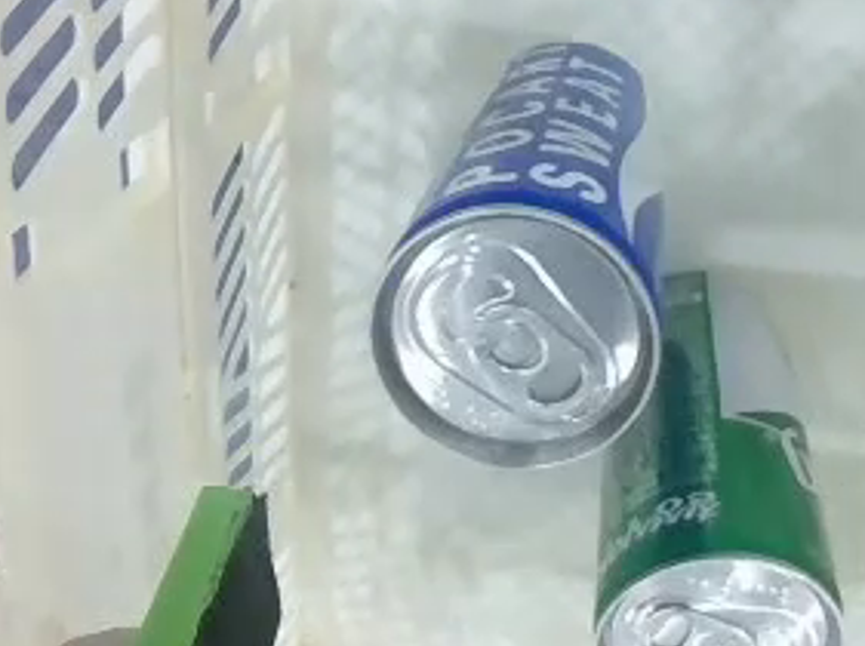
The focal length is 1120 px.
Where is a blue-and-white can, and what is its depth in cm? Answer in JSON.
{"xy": [524, 269], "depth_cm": 18.8}
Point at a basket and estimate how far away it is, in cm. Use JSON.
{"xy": [4, 69], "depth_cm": 15.5}
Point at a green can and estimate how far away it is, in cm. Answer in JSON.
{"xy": [715, 564], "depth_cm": 20.9}
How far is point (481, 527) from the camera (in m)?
0.370
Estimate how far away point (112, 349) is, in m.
0.208
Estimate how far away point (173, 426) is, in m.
0.247
